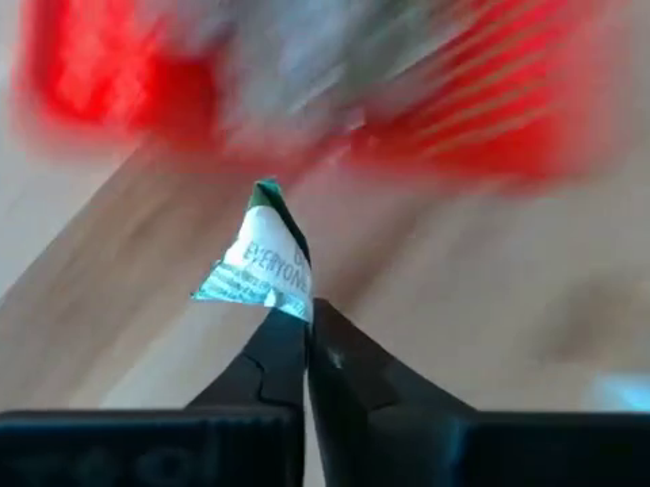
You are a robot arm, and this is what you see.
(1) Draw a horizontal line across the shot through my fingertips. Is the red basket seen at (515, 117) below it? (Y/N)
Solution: N
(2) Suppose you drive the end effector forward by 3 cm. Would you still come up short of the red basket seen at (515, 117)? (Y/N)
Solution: Y
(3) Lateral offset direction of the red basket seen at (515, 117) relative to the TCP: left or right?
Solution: right
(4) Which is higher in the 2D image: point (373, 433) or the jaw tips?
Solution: the jaw tips
